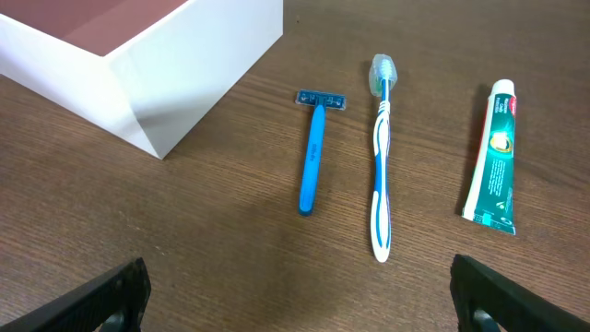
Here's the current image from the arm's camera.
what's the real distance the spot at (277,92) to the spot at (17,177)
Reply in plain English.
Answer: The spot at (277,92) and the spot at (17,177) sit about 21.2 cm from each other.
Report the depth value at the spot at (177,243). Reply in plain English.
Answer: Relative to the camera, the spot at (177,243) sits at a depth of 19.6 cm.
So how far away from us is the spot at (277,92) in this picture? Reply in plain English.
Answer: In this image, the depth of the spot at (277,92) is roughly 27.6 cm.
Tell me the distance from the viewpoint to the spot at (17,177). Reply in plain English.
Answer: From the viewpoint of this photo, the spot at (17,177) is 21.9 cm away.
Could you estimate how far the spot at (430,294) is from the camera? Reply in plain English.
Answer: Seen from the camera, the spot at (430,294) lies at a depth of 18.4 cm.
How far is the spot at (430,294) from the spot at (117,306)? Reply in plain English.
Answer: The distance separating the spot at (430,294) and the spot at (117,306) is roughly 17.4 cm.
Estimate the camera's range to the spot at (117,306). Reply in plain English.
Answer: The estimated depth of the spot at (117,306) from the camera is 8.0 cm.
